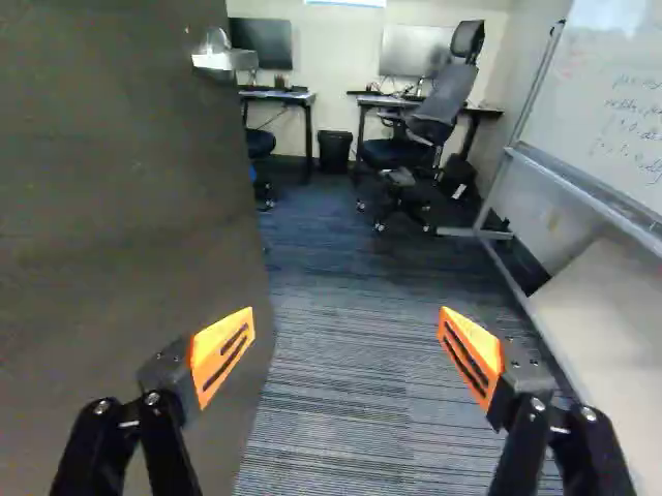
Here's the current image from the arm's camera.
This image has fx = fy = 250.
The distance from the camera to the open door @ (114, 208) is 26 cm.
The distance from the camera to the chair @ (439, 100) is 160 cm.
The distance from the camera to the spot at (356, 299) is 133 cm.
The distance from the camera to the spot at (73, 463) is 8 cm.
